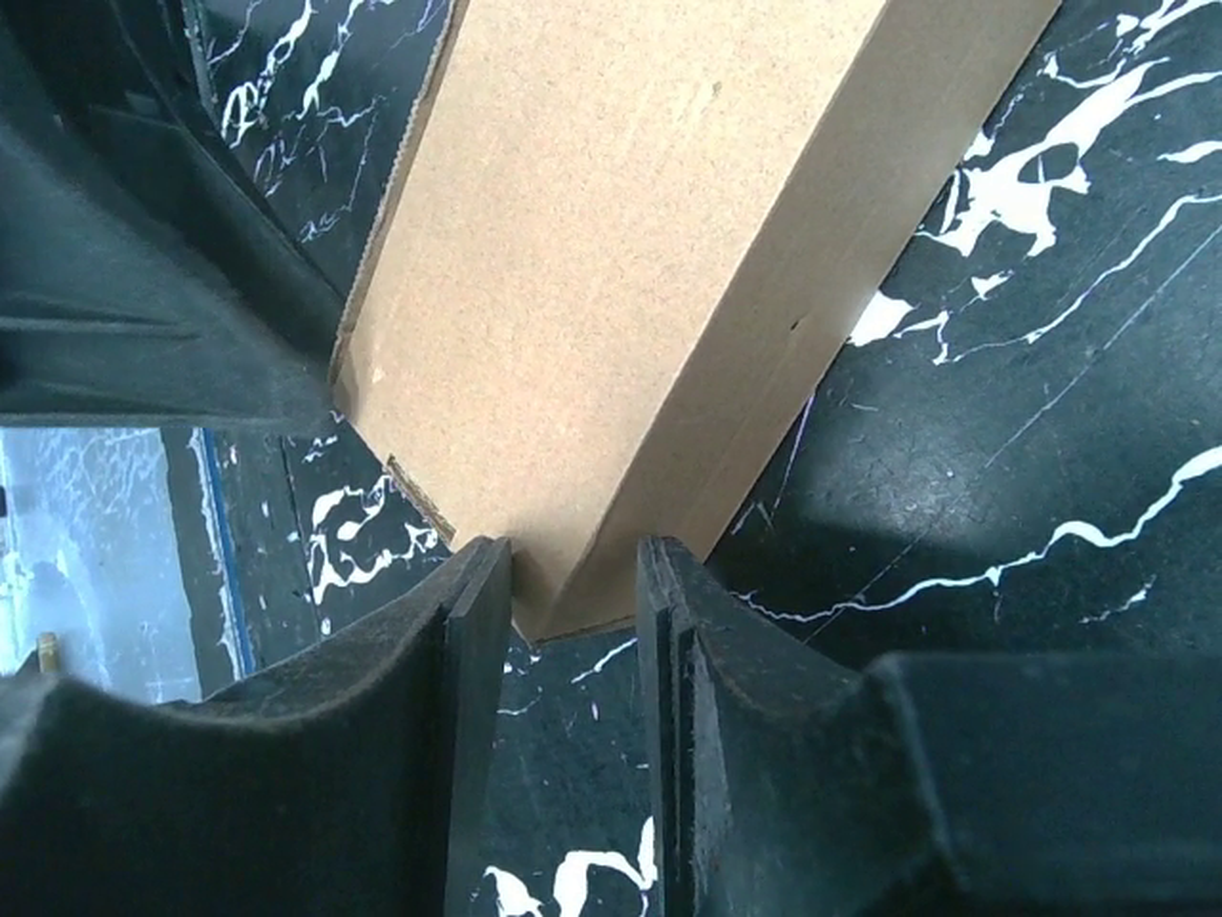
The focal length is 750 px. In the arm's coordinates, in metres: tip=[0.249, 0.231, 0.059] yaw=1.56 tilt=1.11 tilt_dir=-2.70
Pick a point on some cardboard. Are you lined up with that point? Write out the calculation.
Cardboard: pixel (655, 201)
Where the gripper would land if lowered vertically: (571, 550)
Gap right in the picture ≈ 0.028 m
Gap up in the picture ≈ 0.060 m
Picture right, in the arm's axes = (cos(yaw), sin(yaw)) = (cos(1.56), sin(1.56)) = (0.011, 1.000)
Picture up, in the arm's axes = (-sin(yaw), cos(yaw)) = (-1.000, 0.011)
Move = gap right × picture right + gap up × picture up = 0.028 × (0.011, 1.000) + 0.060 × (-1.000, 0.011) = (-0.060, 0.029) m
Target = tip + move = (0.249, 0.231) + (-0.060, 0.029) = (0.189, 0.260) m
Distance to move = √((-0.060)² + 0.029²) = 0.067 m
Lined up (within 0.02 m)? 0.067 ≥ 0.02, so no
